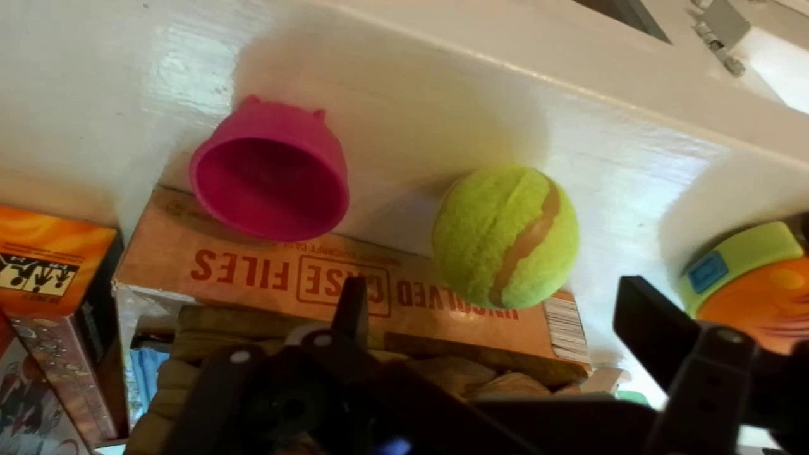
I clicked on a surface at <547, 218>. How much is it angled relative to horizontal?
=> About 61°.
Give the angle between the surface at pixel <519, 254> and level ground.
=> About 38°.
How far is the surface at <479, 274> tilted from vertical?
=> About 56°.
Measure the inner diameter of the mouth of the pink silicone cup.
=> About 5.3 cm.
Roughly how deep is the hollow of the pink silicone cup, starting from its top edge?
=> About 3.2 cm.
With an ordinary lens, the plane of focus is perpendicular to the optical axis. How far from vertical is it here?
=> About 41°.
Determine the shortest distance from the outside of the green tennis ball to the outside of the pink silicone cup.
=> About 3.8 cm.
